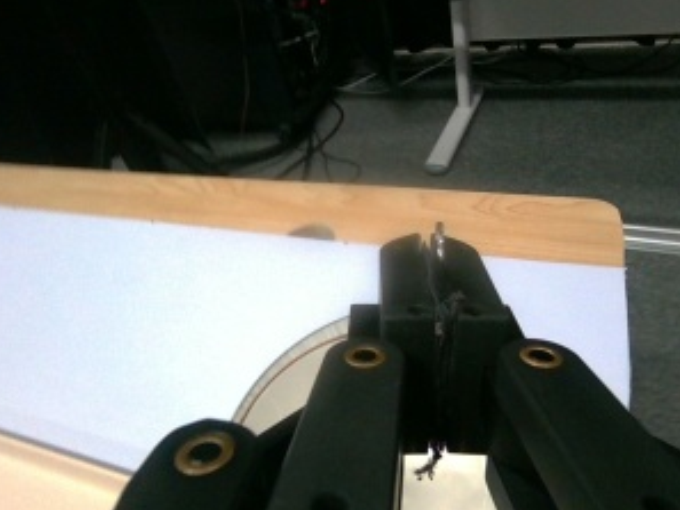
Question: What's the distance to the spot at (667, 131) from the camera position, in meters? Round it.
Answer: 1.40 meters, roughly.

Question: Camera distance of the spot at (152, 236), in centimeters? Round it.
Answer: Its depth is about 46 centimeters.

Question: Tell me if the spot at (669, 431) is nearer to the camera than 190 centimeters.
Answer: yes

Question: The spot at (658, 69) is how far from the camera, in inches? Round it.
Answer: 65 inches or so.

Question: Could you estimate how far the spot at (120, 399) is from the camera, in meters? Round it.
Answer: I'd say 0.33 meters.

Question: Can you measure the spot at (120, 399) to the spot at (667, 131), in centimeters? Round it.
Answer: About 161 centimeters.

